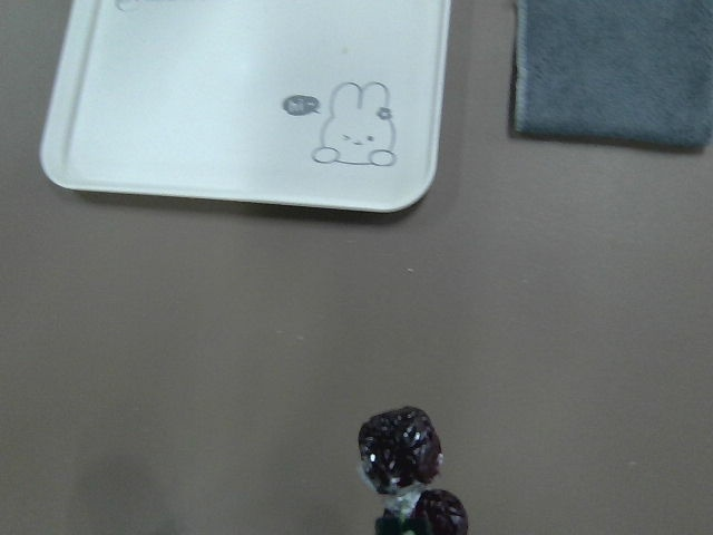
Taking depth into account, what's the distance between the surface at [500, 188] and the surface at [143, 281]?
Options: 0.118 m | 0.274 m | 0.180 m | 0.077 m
0.274 m
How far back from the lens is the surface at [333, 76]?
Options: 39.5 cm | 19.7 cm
39.5 cm
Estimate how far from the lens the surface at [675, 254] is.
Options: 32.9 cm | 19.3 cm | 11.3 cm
32.9 cm
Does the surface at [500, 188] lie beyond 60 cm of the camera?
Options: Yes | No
No
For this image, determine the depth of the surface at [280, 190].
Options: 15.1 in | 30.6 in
15.1 in
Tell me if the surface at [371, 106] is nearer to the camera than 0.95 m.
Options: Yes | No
Yes
